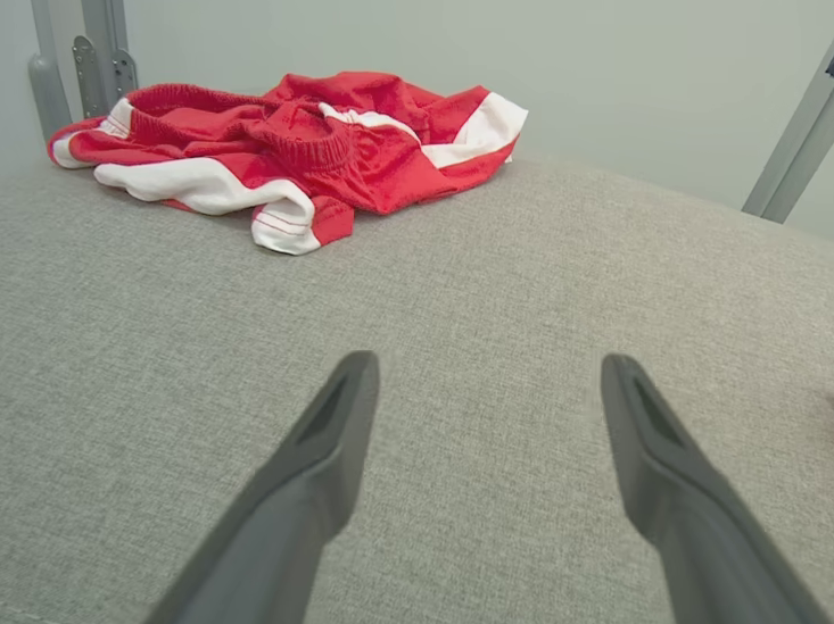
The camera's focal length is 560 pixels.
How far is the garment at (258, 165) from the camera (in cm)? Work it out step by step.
True size ~ 26.1 cm
Edge pixels: (94, 173), (509, 155)
Apparent size = sqrt((509 - 94)**2 + (173 - 155)**2) = 415 px
Distance from the camera = focal length * true size / apparent size = 560 * 26.1 / 415 = 35.2 cm
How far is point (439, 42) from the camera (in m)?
0.76
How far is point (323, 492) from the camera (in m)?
0.08
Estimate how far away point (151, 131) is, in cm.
32.1
